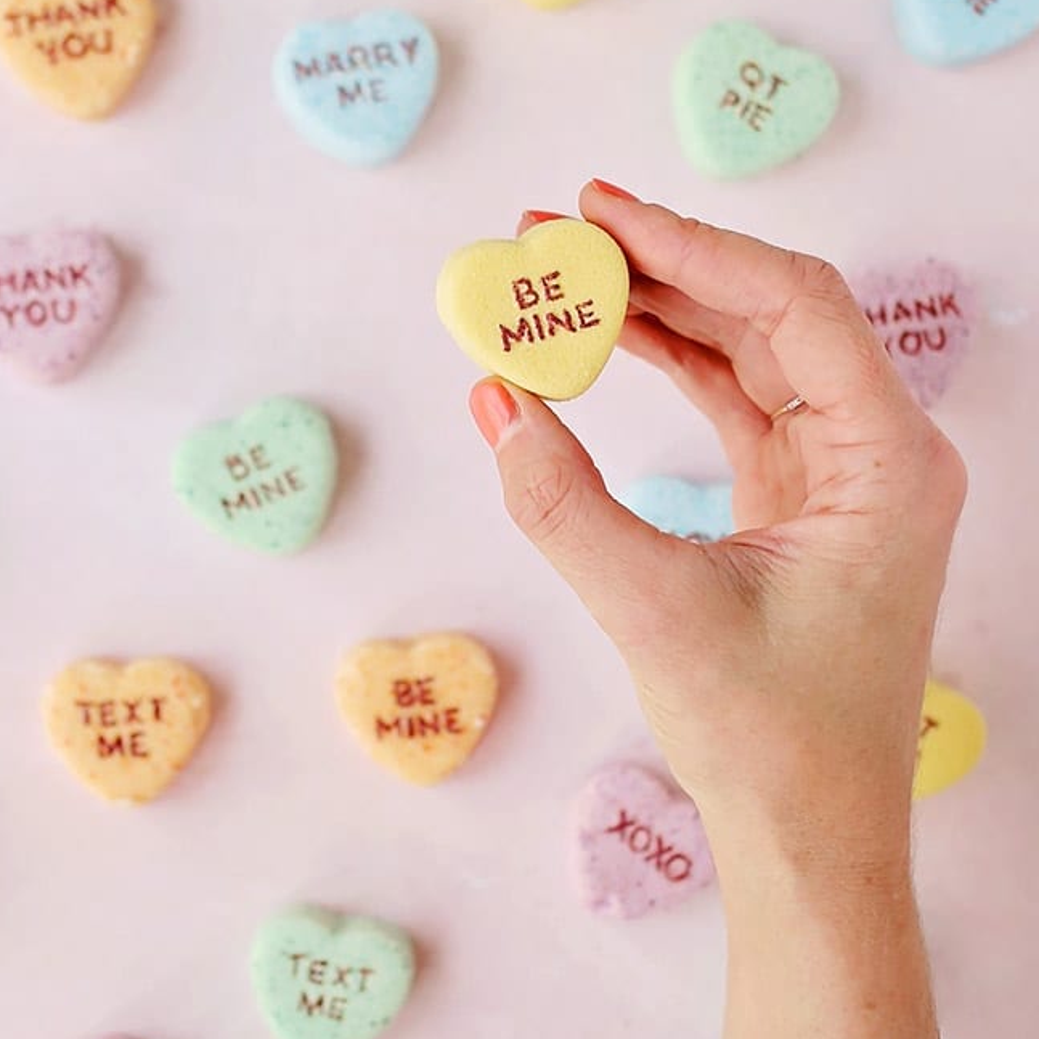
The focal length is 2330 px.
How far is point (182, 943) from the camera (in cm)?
68.5
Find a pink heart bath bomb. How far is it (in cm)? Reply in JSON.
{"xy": [42, 299], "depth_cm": 67.2}
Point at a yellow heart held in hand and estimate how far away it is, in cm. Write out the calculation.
Position in the image: (538, 305)
Edge pixels: (437, 309), (627, 302)
Apparent size = sqrt((627 - 437)^2 + (309 - 302)^2) = 190 px
True size ≈ 4.8 cm
Distance = focal length * true size / apparent size = 2330 * 4.8 / 190 = 58.9 cm
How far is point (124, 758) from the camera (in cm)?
67.7
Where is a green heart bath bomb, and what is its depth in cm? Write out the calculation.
Position in the image: (330, 980)
Edge pixels: (252, 990), (415, 969)
Apparent size = sqrt((415 - 252)^2 + (990 - 969)^2) = 164 px
True size ≈ 4.7 cm
Distance = focal length * true size / apparent size = 2330 * 4.7 / 164 = 66.8 cm
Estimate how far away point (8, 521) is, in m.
0.681
